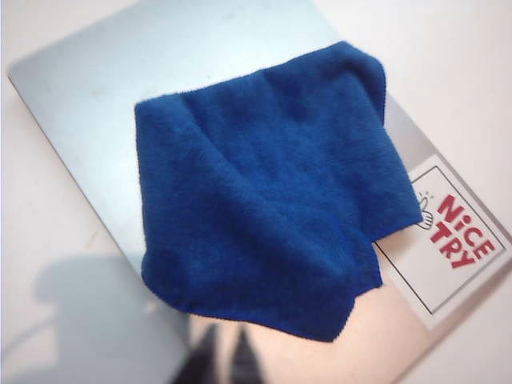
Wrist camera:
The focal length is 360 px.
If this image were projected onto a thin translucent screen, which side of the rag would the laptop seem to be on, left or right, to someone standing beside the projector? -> left
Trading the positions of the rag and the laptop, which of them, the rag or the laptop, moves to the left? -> the rag
